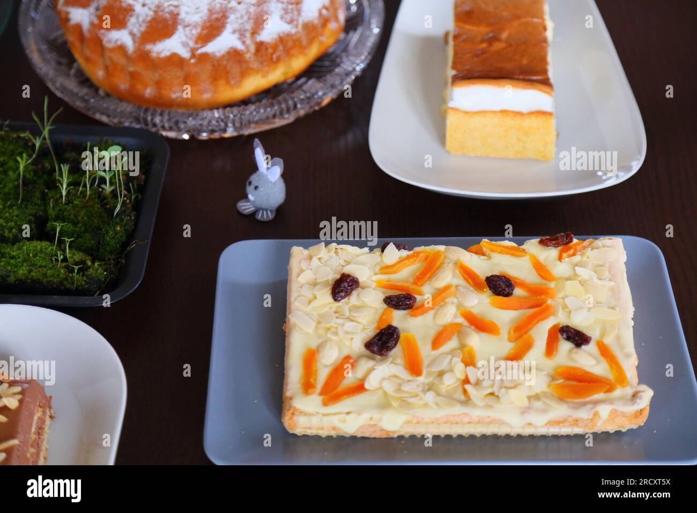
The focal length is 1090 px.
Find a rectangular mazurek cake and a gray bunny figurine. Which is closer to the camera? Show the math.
Rectangular mazurek cake: at (460, 341), depth: about 65.4 cm
Gray bunny figurine: at (264, 187), depth: about 76.9 cm
Compare the depths: 65.4 < 76.9
Answer: rectangular mazurek cake
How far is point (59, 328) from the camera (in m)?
0.685
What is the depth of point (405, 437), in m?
0.649
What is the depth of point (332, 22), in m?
0.855
